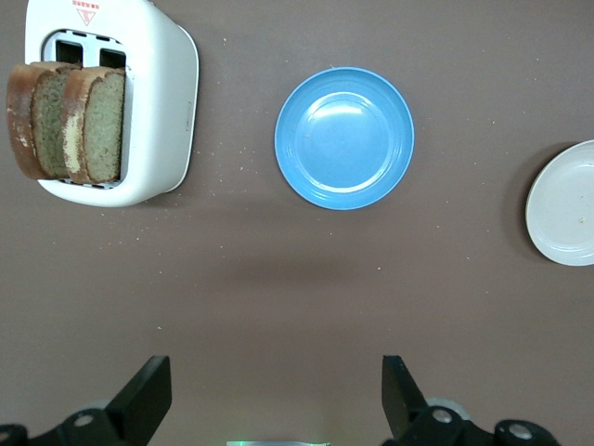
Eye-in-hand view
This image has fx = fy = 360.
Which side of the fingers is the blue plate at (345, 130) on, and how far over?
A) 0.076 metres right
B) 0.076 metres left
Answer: A)
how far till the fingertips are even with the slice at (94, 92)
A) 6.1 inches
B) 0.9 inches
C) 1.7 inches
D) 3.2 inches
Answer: A)
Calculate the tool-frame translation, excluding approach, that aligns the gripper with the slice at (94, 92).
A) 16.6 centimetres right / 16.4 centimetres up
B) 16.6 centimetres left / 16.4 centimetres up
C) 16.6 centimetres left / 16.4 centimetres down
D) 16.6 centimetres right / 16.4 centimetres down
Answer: B)
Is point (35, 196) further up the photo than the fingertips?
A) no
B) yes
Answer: B)
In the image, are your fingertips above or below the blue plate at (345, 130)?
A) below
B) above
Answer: A)
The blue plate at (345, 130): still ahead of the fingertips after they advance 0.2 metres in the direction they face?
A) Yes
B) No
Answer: A)
